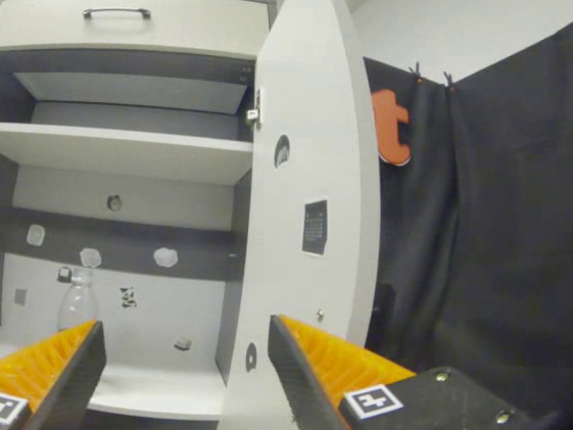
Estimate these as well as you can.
Could you estimate how far the spot at (256, 407) is from the camera? No need to be exact.
I'd estimate 295 mm.
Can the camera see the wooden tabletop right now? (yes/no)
No
Give a pixel on a bottle, and its distance along the optical axis in mm.
(78, 301), 387 mm
